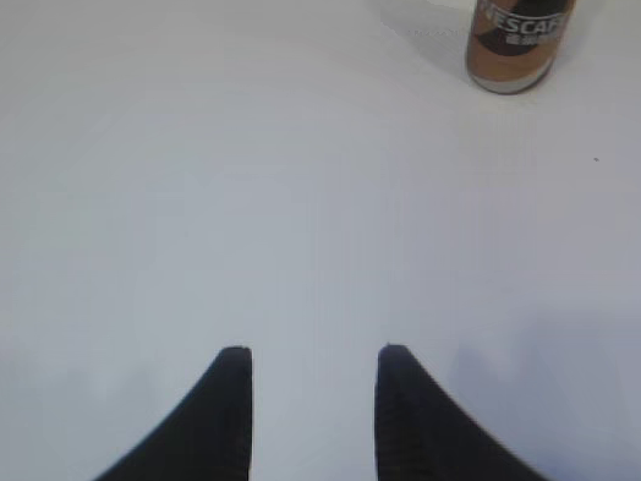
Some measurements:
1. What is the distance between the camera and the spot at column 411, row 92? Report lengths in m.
Roughly 0.423m from the viewpoint.
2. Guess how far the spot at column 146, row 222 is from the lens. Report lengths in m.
0.382m.
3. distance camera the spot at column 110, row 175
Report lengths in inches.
About 15.8in.
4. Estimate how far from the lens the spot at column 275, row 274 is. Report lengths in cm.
It's about 36.0cm away.
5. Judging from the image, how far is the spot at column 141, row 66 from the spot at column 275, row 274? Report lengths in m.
They're about 0.205m apart.
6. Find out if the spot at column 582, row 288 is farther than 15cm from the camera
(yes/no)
Yes
